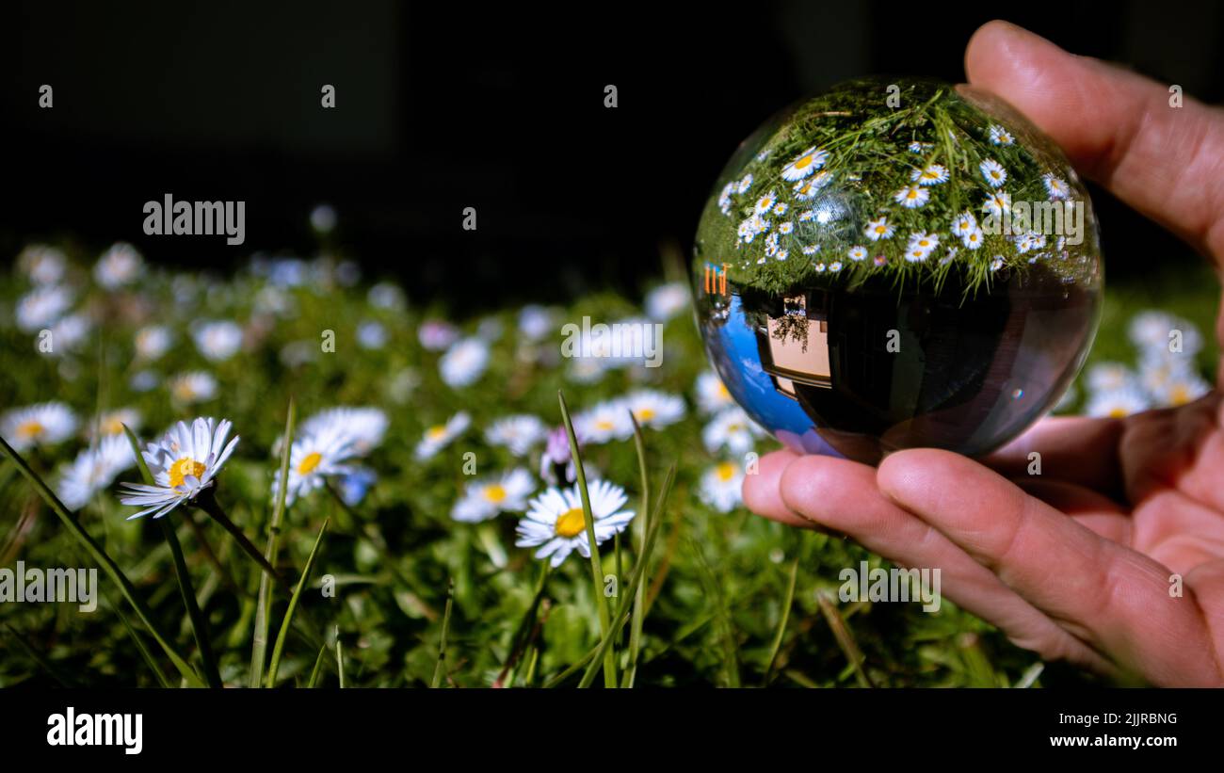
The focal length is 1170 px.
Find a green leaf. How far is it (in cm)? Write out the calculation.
Position in the image: (293, 605)
Edges: (268, 684), (325, 520)
Apparent span = sqrt((325 - 268)^2 + (684 - 520)^2) = 174 px
True span ≈ 3.2 cm
Depth = focal length * true span / apparent span = 1170 * 3.2 / 174 = 21.5 cm
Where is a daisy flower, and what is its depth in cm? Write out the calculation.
Position in the image: (571, 520)
Edges: (514, 542), (628, 499)
Apparent span = sqrt((628 - 514)^2 + (542 - 499)^2) = 122 px
True span ≈ 2.6 cm
Depth = focal length * true span / apparent span = 1170 * 2.6 / 122 = 24.9 cm
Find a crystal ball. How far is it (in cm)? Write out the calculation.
Position in the image: (896, 273)
Edges: (694, 287), (1098, 258)
Apparent span = sqrt((1098 - 694)^2 + (287 - 258)^2) = 405 px
True span ≈ 8.1 cm
Depth = focal length * true span / apparent span = 1170 * 8.1 / 405 = 23.4 cm
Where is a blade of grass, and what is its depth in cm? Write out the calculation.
Position in the image: (591, 546)
Edges: (559, 392), (613, 687)
Apparent span = sqrt((613 - 559)^2 + (687 - 392)^2) = 300 px
True span ≈ 5.7 cm
Depth = focal length * true span / apparent span = 1170 * 5.7 / 300 = 22.2 cm
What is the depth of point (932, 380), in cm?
23.3
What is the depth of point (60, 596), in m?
0.292
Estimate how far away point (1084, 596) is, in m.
0.226
